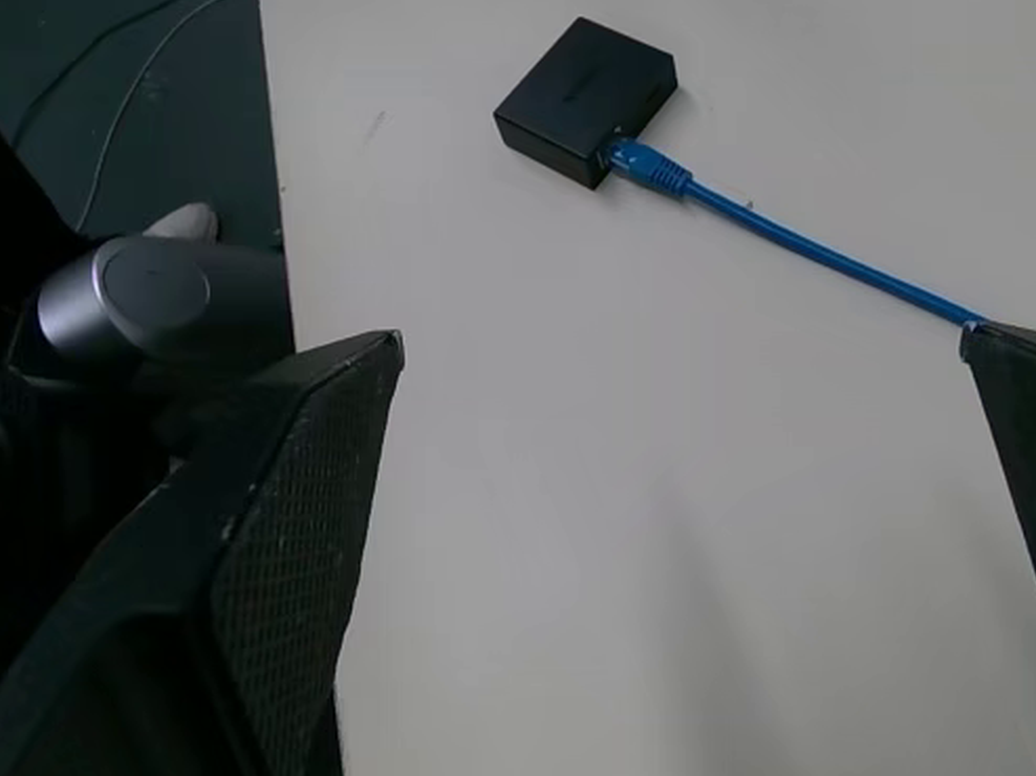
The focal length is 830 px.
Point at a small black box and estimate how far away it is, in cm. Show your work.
Location: (600, 84)
Endpoints: (537, 159), (634, 40)
Size in pixels = √((634 - 537)² + (159 - 40)²) = 154 px
Actual size ≈ 5.5 cm
Distance from the camera = focal length × actual size / size in pixels = 830 × 5.5 / 154 = 29.6 cm
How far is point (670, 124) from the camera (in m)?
0.29
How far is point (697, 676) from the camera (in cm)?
20.4
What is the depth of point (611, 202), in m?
0.28
